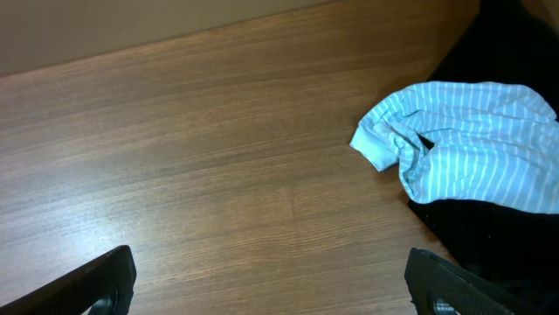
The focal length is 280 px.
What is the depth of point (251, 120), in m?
0.44
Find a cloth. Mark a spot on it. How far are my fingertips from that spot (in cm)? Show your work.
Where the fingertips would meet: pixel (276, 260), depth ≈ 9.5 cm
Cloth: pixel (487, 122), depth ≈ 33.7 cm
Ahead = object depth - fingertip depth = 33.7 - 9.5 = 24.2 cm
Right of the fingertips ≈ 25.4 cm
Down from the fingertips ≈ -7.5 cm
Straight-line distance = sqrt(ahead^2 + right^2 + down^2) = sqrt(24.2^2 + 25.4^2 + (-7.5)^2) = 35.9 cm
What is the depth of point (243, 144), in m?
0.43
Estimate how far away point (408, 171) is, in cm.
37.3
